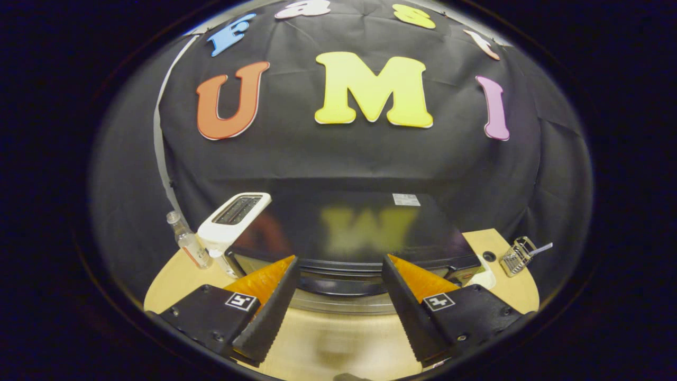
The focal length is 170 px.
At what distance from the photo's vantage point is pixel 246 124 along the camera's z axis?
43.2cm

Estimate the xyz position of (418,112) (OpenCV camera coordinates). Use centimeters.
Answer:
(22.7, -28.1, 42.5)

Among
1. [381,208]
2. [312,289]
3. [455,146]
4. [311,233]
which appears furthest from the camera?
[455,146]

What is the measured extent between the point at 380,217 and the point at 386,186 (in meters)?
0.267

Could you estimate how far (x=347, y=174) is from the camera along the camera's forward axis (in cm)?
49.6

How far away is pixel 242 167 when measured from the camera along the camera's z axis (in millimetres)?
479

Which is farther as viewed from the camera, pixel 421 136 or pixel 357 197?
pixel 421 136

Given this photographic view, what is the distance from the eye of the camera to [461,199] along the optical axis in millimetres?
513

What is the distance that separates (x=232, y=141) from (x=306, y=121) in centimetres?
26.1

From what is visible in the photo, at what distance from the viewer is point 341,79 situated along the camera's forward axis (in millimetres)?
398

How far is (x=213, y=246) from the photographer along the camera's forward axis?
23.9cm

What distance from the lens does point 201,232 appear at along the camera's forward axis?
24.0cm

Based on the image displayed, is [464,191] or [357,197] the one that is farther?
[464,191]

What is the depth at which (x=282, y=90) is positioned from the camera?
40.4cm

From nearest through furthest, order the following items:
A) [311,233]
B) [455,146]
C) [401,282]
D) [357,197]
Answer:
[401,282] < [311,233] < [357,197] < [455,146]

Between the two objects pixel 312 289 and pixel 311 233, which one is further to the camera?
pixel 311 233

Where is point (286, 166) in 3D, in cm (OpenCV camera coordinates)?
(-16.9, -9.1, 48.7)

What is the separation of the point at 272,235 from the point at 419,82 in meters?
0.600

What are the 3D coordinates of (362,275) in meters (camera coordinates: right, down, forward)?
(0.019, 0.095, 0.153)

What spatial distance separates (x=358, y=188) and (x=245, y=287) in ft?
1.474

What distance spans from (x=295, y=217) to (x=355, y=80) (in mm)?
464

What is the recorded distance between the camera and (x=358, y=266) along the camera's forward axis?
0.161m

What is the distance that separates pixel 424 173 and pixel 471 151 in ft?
0.699
